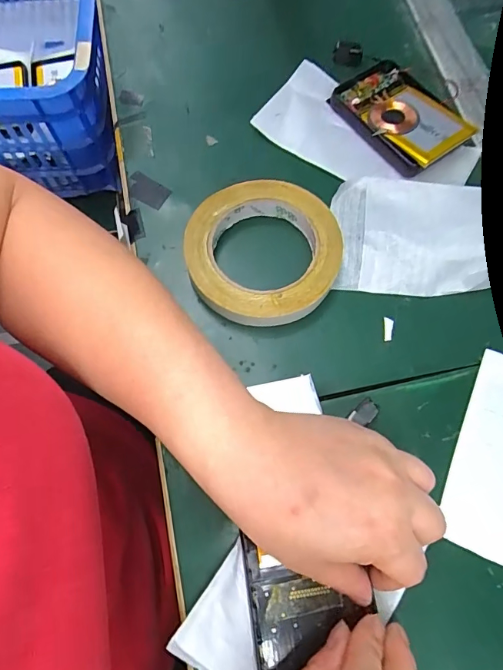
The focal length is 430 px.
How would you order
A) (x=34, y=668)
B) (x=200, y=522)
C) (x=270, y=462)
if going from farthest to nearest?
(x=200, y=522) → (x=270, y=462) → (x=34, y=668)

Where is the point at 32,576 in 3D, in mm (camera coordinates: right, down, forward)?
(-83, 92, 165)

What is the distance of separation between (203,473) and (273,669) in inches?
4.88

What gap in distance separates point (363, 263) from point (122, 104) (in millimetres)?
257

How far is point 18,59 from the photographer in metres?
0.569

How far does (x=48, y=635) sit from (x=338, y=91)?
1.387ft

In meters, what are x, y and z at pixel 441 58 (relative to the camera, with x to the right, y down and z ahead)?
(0.176, -0.256, 0.400)

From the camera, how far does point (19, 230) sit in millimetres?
247

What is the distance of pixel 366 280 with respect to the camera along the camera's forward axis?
0.328 meters

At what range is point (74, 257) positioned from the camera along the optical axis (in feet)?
0.842

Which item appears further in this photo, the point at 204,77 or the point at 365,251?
the point at 204,77

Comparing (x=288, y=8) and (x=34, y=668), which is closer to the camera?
(x=34, y=668)

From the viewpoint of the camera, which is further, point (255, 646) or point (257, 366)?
point (257, 366)

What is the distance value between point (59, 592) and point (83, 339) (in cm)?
12.2

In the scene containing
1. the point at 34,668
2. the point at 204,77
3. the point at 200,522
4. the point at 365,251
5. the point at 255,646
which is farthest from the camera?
the point at 204,77

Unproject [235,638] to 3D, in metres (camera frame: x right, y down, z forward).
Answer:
(-0.009, 0.175, 0.249)

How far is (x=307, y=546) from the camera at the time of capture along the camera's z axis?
20.4 cm

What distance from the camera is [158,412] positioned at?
224 millimetres

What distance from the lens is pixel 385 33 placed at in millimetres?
419

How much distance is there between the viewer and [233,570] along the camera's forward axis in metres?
0.259

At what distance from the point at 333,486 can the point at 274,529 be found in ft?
0.113

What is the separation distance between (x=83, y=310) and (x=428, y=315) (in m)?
0.240

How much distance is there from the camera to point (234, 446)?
0.214 metres
